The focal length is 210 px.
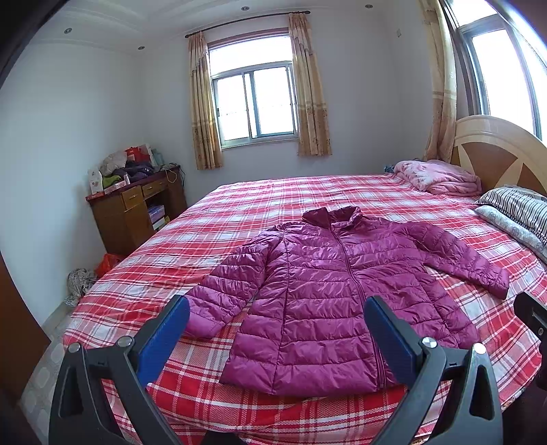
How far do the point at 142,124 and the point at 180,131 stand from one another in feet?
2.273

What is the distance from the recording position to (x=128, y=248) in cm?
168.9

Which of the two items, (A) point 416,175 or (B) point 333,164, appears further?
(B) point 333,164

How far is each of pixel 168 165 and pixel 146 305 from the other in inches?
93.07

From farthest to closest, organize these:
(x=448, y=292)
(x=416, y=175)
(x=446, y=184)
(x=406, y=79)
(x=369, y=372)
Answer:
(x=406, y=79), (x=416, y=175), (x=446, y=184), (x=448, y=292), (x=369, y=372)

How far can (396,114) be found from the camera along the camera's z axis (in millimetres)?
1905

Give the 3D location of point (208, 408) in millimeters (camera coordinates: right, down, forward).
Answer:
(-99, 255, 223)

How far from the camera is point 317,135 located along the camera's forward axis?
2.088 meters

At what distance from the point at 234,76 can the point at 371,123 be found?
1.762m

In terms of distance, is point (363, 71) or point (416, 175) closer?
point (416, 175)

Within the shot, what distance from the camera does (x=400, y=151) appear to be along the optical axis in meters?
2.088

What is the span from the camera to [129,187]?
159.3 centimetres

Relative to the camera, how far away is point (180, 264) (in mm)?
596

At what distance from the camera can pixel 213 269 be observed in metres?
0.559

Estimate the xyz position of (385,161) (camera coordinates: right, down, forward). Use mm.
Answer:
(1316, -901, 2172)

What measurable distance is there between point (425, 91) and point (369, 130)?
87.5cm

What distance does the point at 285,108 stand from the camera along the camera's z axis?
2.175m
